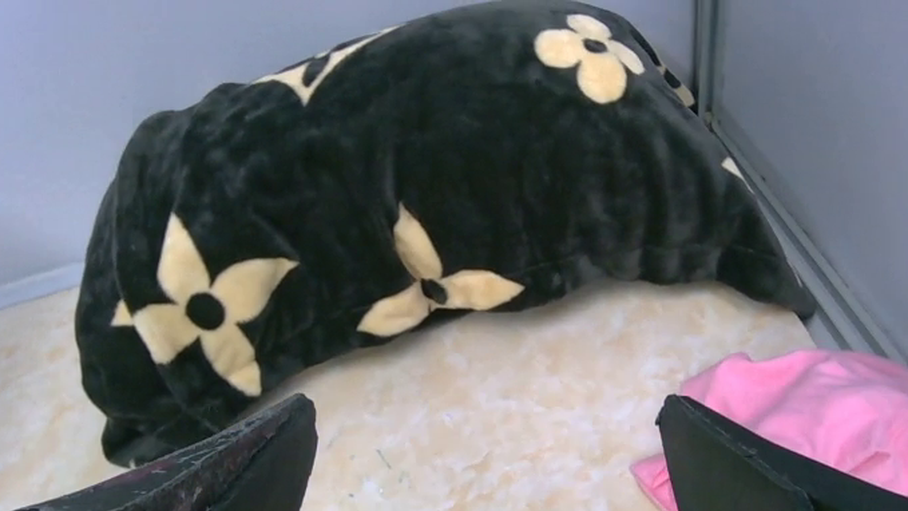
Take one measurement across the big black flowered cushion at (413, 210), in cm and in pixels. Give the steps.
True span ~ 55.2 cm
Edge pixels: (82, 284), (718, 142)
Span in pixels = sqrt((718 - 82)**2 + (284 - 142)**2) = 652 px
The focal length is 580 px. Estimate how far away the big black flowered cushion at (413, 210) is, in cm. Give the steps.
Distance = focal length * true span / span in pixels = 580 * 55.2 / 652 = 49.1 cm
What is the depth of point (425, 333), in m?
0.566
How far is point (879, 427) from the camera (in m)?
0.344
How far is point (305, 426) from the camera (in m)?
0.140
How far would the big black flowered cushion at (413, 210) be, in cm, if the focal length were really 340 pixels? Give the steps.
Distance = focal length * true span / span in pixels = 340 * 55.2 / 652 = 28.8 cm
